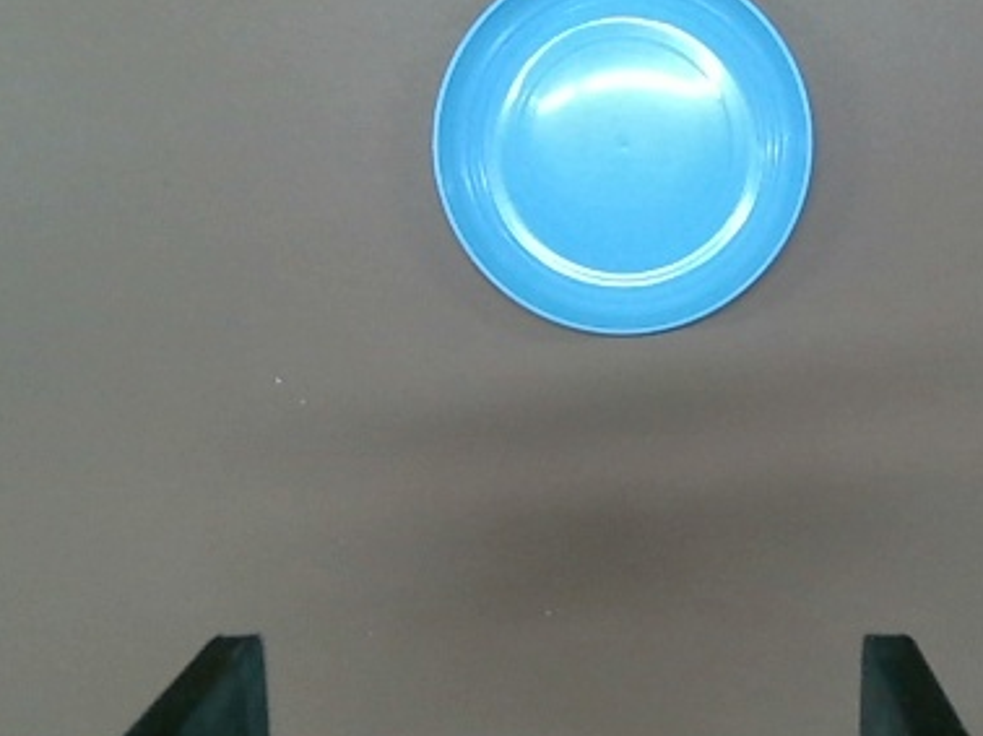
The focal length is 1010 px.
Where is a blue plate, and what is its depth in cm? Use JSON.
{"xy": [622, 146], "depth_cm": 54.1}
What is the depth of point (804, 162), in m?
0.522
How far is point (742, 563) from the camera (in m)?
0.571
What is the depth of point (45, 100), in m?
0.551
